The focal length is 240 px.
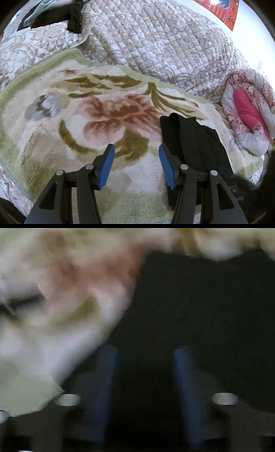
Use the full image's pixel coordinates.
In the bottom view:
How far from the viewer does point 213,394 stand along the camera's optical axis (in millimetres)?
89

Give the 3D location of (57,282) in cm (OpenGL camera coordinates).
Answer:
(-12.1, 8.2, -34.2)

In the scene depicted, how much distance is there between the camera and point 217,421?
78 millimetres

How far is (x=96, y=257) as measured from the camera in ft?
1.19

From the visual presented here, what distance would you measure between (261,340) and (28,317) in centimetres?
26.2

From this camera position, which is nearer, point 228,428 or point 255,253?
point 228,428

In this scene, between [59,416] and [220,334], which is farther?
[220,334]

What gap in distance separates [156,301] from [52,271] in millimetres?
211

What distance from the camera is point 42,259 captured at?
359mm

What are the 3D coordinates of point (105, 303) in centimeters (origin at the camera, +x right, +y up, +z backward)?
(-3.4, 3.8, -25.5)

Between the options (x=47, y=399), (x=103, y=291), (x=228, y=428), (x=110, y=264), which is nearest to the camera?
(x=228, y=428)

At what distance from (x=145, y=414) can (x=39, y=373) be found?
4.52 inches

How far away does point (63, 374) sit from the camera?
0.677 feet

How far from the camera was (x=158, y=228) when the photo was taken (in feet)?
1.18

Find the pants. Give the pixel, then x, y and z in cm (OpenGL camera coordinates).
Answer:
[244, 323], at (8.2, 1.0, -17.5)

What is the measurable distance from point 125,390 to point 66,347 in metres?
0.09

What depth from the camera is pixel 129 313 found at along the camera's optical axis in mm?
215

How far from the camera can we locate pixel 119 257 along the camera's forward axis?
0.32m
